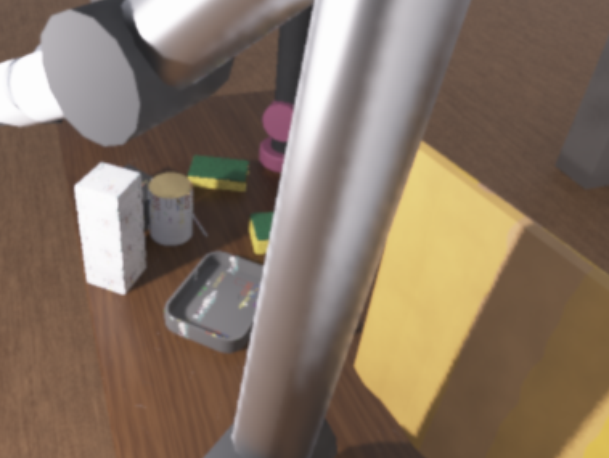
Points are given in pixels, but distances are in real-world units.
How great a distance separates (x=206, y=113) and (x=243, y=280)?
0.581m

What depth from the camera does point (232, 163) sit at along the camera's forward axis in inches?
49.45

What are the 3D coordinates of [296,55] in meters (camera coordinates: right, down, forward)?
(-0.016, -0.323, 1.161)

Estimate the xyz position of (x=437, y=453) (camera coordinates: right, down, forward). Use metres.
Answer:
(0.143, 0.244, 0.711)

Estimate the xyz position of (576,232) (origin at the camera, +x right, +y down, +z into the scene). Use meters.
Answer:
(1.091, 0.010, 2.674)

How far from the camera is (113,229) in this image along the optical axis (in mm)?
896

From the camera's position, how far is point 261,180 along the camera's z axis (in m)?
1.268

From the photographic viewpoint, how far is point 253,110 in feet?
4.926

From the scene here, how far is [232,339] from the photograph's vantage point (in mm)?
895

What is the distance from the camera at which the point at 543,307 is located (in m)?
0.536

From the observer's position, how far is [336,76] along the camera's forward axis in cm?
34.5

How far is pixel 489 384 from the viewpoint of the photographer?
613 mm

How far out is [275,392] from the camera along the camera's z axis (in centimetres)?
52.8
